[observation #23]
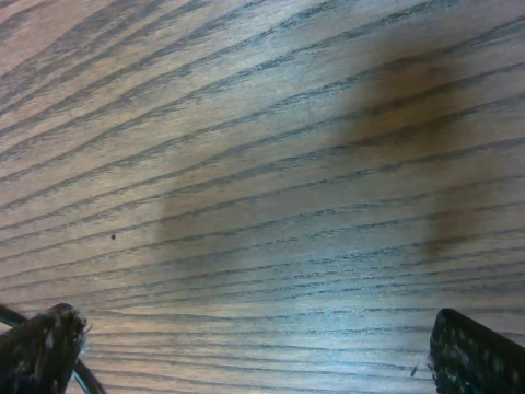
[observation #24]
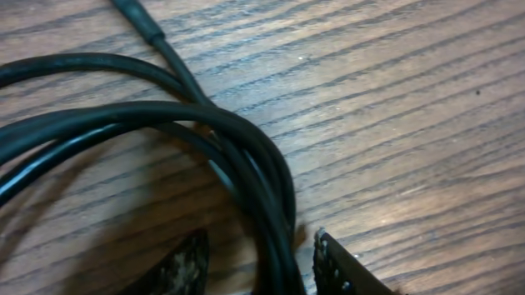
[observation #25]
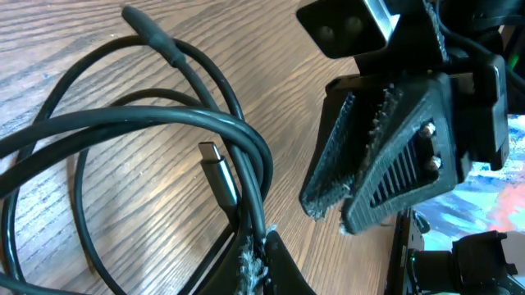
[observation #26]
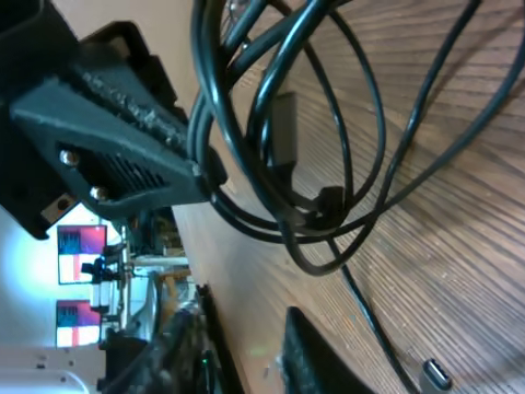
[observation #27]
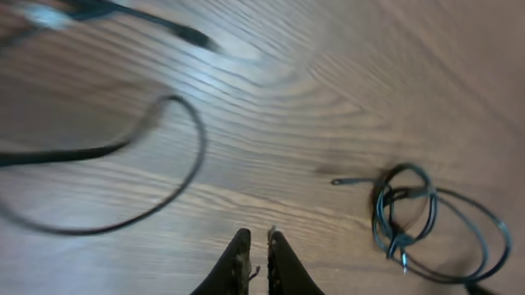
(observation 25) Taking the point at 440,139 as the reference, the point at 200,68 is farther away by 0.136 meters.
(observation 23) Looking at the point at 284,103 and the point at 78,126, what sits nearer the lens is the point at 284,103.
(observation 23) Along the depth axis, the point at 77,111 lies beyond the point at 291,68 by 0.023 meters.
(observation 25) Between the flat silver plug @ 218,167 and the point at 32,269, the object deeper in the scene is the point at 32,269.
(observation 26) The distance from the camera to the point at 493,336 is 0.161 meters.
